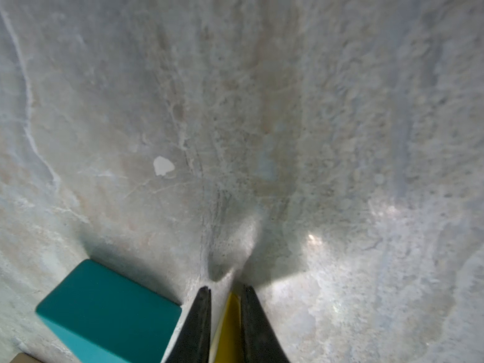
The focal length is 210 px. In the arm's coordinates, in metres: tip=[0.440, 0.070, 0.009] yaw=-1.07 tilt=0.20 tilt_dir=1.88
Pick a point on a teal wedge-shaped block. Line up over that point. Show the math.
Teal wedge-shaped block: pixel (113, 322)
Where the gripper would land: (226, 299)
Gap right in the picture ≈ -0.048 m
Gap up in the picture ≈ -0.006 m
Picture right, in the arm's axes = (cos(yaw), sin(yaw)) = (cos(-1.07), sin(-1.07)) = (0.480, -0.877)
Picture up, in the arm's axes = (-sin(yaw), cos(yaw)) = (0.877, 0.480)
Move = gap right × picture right + gap up × picture up = -0.048 × (0.480, -0.877) + (-0.006) × (0.877, 0.480) = (-0.028, 0.039) m
Target = tip + move = (0.440, 0.070) + (-0.028, 0.039) = (0.412, 0.109) m
Length of the move = √((-0.028)² + 0.039²) = 0.048 m
Already lined up (within 0.02 m)? 0.048 ≥ 0.02, so no
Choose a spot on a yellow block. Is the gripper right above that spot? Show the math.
Yellow block: pixel (229, 353)
Where the gripper would land: (226, 299)
Gap right in the picture ≈ 0.006 m
Gap up in the picture ≈ 0.006 m, ignoring height (the point only appears below the landing spot because of the viewpoint)
Picture right, in the arm's axes = (cos(yaw), sin(yaw)) = (cos(-1.07), sin(-1.07)) = (0.480, -0.877)
Picture up, in the arm's axes = (-sin(yaw), cos(yaw)) = (0.877, 0.480)
Move = gap right × picture right + gap up × picture up = 0.006 × (0.480, -0.877) + 0.006 × (0.877, 0.480) = (0.008, -0.002) m
Target = tip + move = (0.440, 0.070) + (0.008, -0.002) = (0.448, 0.068) m
Length of the move = √(0.008² + (-0.002)²) = 0.008 m
Lined up (within 0.02 m)? 0.008 < 0.02, so yes
